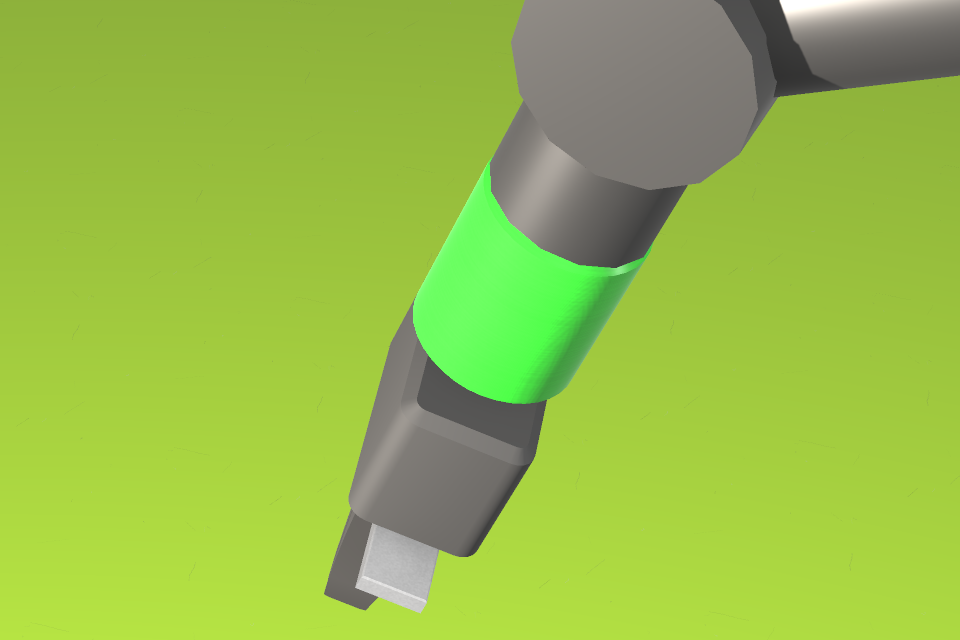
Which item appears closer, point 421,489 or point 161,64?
point 421,489

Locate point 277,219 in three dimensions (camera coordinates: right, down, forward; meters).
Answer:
(-0.182, -0.090, 2.508)

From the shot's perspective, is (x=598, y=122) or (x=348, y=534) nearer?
(x=598, y=122)

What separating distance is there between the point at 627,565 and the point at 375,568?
138.3 centimetres

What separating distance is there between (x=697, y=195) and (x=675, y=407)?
318 mm

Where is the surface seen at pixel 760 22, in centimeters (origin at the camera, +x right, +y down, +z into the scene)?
(6.7, -7.1, 66.6)

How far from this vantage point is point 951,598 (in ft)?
7.01

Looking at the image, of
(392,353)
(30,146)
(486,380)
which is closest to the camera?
(486,380)

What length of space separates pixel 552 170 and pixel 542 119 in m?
0.03

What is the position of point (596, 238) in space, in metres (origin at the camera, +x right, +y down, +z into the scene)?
(0.030, -0.021, 0.724)

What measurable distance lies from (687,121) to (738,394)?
166.7 centimetres

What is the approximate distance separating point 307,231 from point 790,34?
1.85 m

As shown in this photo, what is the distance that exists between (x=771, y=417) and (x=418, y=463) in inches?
61.44

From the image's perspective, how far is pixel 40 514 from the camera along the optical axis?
85.49 inches

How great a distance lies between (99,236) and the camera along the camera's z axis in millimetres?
2475

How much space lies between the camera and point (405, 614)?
2.10 m

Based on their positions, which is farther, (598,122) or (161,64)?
(161,64)

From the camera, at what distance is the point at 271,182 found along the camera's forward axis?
100.60 inches

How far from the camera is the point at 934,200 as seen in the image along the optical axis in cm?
257.8

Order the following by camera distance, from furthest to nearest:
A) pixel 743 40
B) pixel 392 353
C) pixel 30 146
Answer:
pixel 30 146, pixel 392 353, pixel 743 40

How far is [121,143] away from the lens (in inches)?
102.23

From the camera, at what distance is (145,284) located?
2420 mm

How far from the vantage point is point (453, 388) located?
30.30 inches
